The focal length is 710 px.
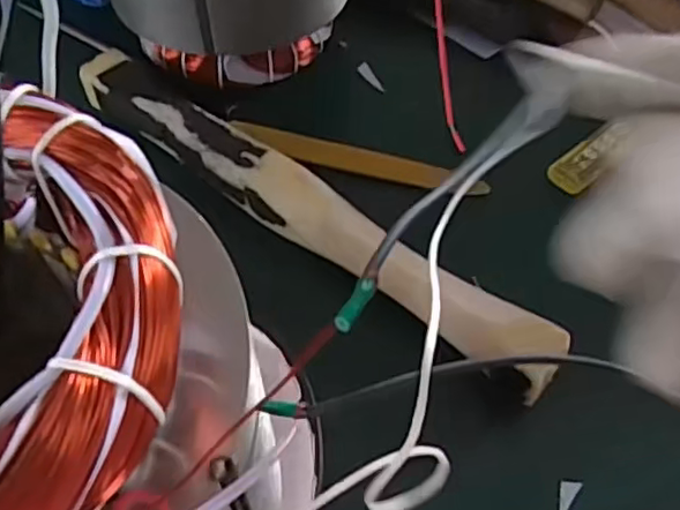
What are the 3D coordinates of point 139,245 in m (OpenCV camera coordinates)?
(-0.042, -0.002, 0.148)

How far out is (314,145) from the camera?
0.40 m

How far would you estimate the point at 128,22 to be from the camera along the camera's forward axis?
1.473 ft

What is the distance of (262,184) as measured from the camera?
1.244 feet

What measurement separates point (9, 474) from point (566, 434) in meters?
0.26

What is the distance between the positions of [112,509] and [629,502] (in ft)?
0.76

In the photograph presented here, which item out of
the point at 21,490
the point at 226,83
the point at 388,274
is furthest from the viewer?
the point at 226,83

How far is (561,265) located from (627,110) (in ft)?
0.14

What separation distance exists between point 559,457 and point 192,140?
253 millimetres

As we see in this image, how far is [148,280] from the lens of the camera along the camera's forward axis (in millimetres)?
145

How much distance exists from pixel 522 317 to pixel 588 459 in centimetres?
6.8

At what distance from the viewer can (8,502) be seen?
123mm

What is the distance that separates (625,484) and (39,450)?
259 mm

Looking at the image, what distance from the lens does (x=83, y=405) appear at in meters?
0.13

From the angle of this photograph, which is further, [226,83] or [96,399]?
[226,83]

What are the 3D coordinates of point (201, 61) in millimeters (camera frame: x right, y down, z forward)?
(-93, -129, 477)

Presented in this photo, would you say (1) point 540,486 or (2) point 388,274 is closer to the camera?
(1) point 540,486

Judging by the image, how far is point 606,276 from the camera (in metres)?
0.17

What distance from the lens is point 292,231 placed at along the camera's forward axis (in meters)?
0.37

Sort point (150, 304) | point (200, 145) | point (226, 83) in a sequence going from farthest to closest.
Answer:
point (226, 83) → point (200, 145) → point (150, 304)

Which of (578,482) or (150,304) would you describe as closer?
(150,304)

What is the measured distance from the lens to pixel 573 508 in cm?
30.5

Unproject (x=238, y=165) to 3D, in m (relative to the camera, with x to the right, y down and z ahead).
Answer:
(-0.055, -0.048, 0.384)
